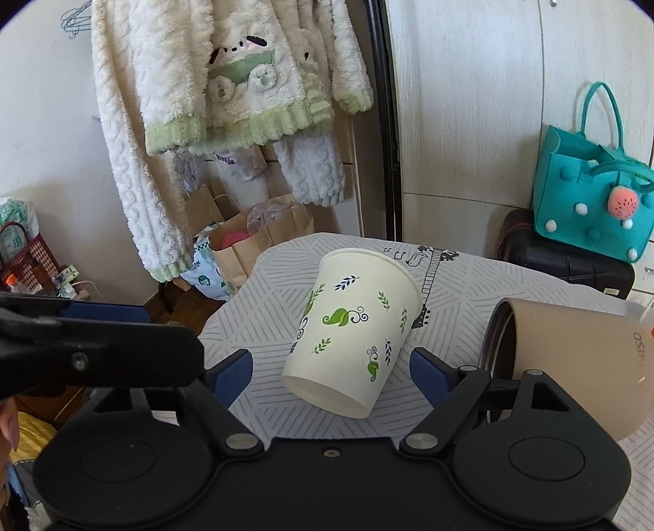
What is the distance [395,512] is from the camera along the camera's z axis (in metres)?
0.038

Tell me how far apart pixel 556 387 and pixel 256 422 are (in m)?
0.164

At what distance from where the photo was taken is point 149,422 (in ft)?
0.180

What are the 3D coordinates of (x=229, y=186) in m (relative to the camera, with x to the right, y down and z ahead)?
(-0.408, -0.399, 1.145)

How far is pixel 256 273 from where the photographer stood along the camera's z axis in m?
0.279

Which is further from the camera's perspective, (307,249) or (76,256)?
(76,256)

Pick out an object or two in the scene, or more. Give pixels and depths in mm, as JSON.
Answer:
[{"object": "tan tumbler", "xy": [563, 362], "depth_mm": 98}]

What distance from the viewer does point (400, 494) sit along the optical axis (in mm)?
42

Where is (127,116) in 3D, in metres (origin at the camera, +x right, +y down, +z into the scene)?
(-0.445, -0.371, 0.482)

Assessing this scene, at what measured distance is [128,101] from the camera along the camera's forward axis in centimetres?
47.9

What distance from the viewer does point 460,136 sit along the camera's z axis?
61.8 centimetres

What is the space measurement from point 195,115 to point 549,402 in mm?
471

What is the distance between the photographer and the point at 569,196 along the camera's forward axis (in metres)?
0.430

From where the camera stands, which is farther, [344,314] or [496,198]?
[496,198]

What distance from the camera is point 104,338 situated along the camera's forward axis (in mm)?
63

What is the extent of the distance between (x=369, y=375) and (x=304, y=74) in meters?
0.528

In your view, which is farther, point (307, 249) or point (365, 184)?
point (365, 184)
